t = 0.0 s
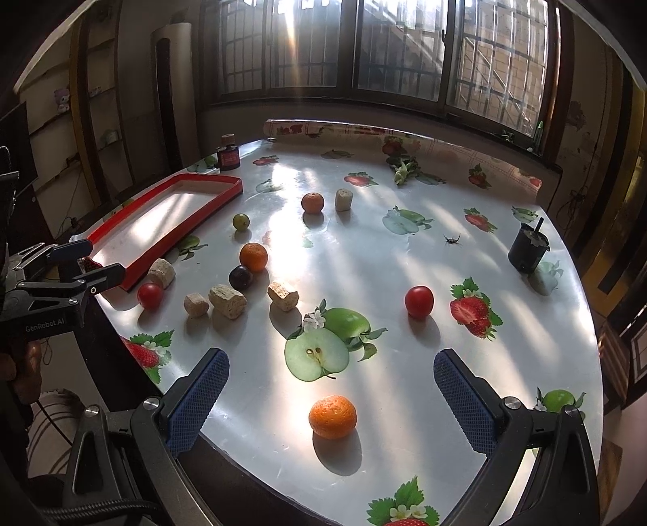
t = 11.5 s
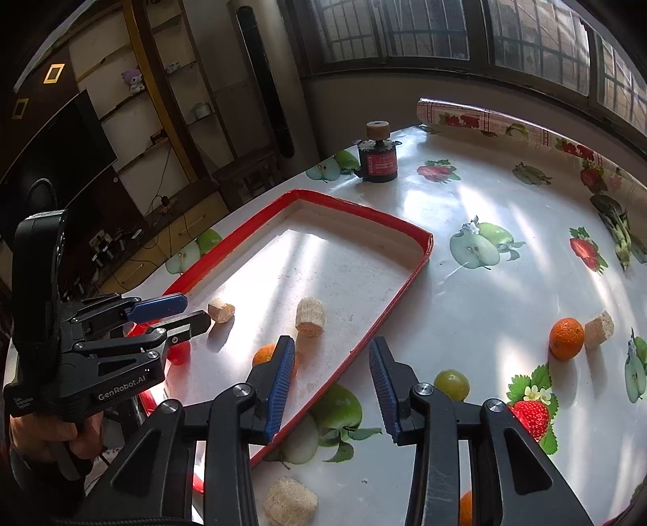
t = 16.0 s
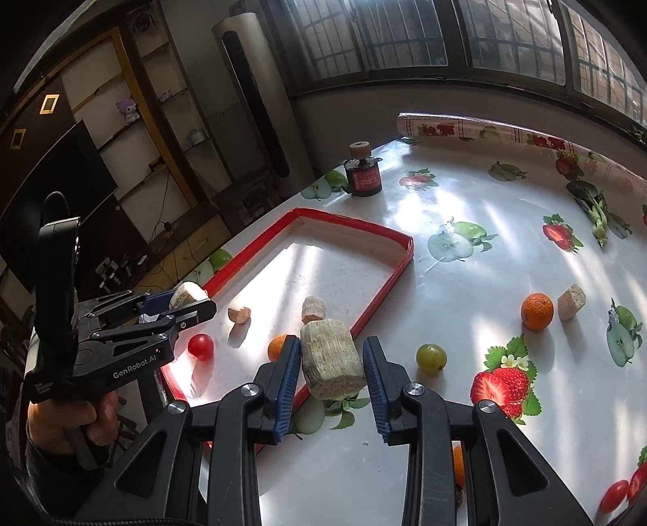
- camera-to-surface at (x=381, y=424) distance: 7 cm.
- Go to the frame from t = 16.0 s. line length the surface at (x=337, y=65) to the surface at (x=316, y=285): 203 cm.
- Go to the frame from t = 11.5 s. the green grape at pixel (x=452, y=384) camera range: 14 cm.
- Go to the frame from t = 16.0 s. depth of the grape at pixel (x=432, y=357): 18 cm.
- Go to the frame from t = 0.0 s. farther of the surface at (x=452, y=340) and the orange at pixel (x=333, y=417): The surface at (x=452, y=340).
